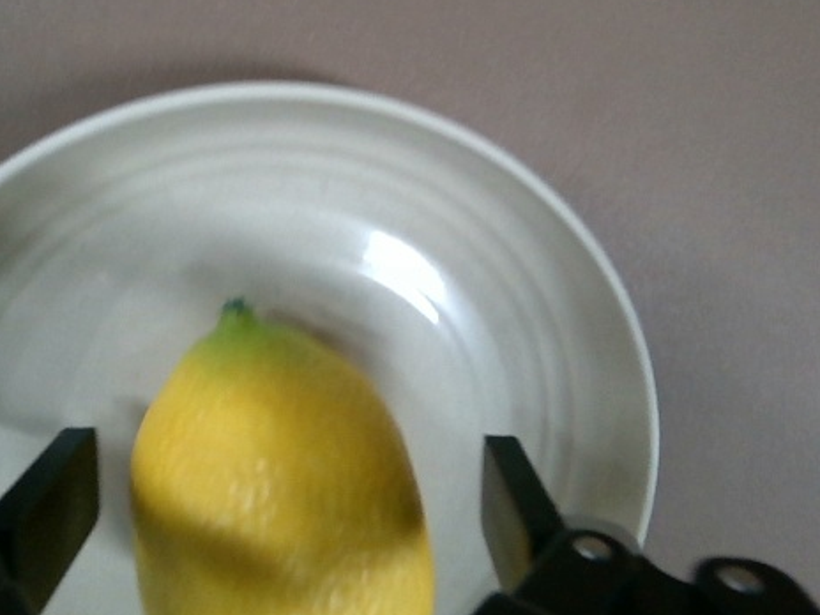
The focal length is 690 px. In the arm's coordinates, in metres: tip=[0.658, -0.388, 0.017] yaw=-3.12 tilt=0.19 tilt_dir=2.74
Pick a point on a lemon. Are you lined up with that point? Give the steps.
Lemon: at (281, 485)
Going straight down, the gripper lands at: (291, 469)
Gap right in the picture: about -0.006 m
Gap up in the picture: about 0.021 m, ignoring height (the point only appears below the landing spot because of the viewpoint)
Picture right, in the arm's axes = (cos(yaw), sin(yaw)) = (cos(-3.12), sin(-3.12)) = (-1.000, -0.022)
Picture up, in the arm's axes = (-sin(yaw), cos(yaw)) = (0.022, -1.000)
Move = gap right * picture right + gap up * picture up = -0.006 * (-1.000, -0.022) + 0.021 * (0.022, -1.000) = (0.006, -0.021) m
New position = tip + move = (0.658, -0.388) + (0.006, -0.021) = (0.664, -0.409) m
Length of the move = sqrt(0.006^2 + (-0.021)^2) = 0.022 m
Lined up (within 0.02 m)? 0.022 >= 0.02, so no
